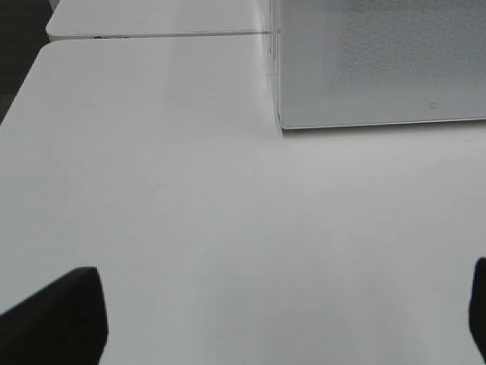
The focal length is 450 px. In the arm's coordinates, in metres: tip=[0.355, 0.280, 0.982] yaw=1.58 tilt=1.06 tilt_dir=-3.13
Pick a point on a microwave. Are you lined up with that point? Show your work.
Microwave: at (373, 50)
Going straight down, the gripper lands: below the image
Offset right in the image: about 0.087 m
Offset up in the image: about 0.331 m
Image right, in the arm's axes = (cos(yaw), sin(yaw)) = (cos(1.58), sin(1.58)) = (-0.009, 1.000)
Image up, in the arm's axes = (-sin(yaw), cos(yaw)) = (-1.000, -0.009)
Move = offset right * image right + offset up * image up = 0.087 * (-0.009, 1.000) + 0.331 * (-1.000, -0.009) = (-0.332, 0.084) m
Target = tip + move = (0.355, 0.280) + (-0.332, 0.084) = (0.023, 0.364) m
Length of the move = sqrt((-0.332)^2 + 0.084^2) = 0.342 m
Lined up (within 0.02 m)? 0.342 >= 0.02, so no
